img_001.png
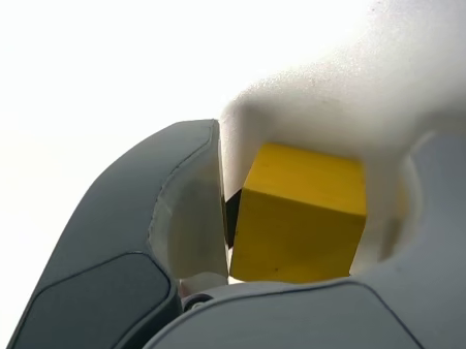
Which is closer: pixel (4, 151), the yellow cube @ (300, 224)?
the yellow cube @ (300, 224)
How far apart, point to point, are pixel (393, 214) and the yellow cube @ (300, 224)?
56 millimeters
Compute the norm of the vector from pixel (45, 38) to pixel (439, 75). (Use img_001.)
158 millimeters
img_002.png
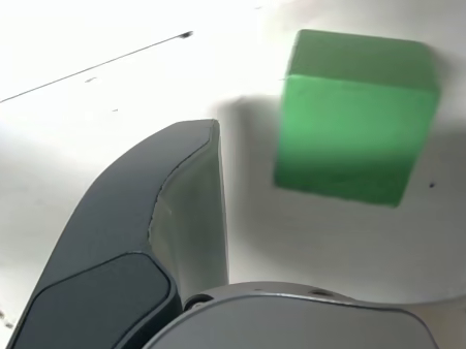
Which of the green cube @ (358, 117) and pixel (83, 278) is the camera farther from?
the green cube @ (358, 117)
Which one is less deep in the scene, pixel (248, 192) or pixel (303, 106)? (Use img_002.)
pixel (303, 106)
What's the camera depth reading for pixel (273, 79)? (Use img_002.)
152 millimeters
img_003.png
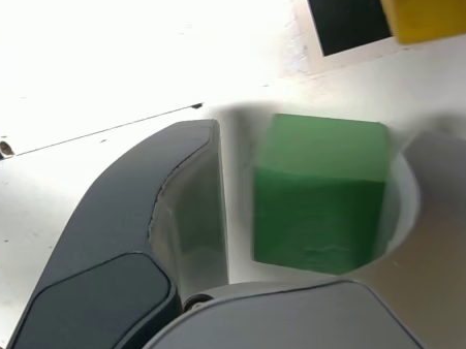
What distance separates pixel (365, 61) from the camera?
137 millimeters
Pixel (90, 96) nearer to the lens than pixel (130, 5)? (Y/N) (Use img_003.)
N
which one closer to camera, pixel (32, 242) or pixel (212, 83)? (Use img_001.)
pixel (212, 83)
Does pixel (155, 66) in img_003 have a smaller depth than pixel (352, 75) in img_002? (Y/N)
N
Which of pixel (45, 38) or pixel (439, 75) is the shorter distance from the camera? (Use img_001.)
pixel (439, 75)
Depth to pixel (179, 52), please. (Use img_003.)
151 millimeters
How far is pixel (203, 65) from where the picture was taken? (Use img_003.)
151 millimeters
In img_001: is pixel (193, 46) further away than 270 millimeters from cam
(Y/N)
N
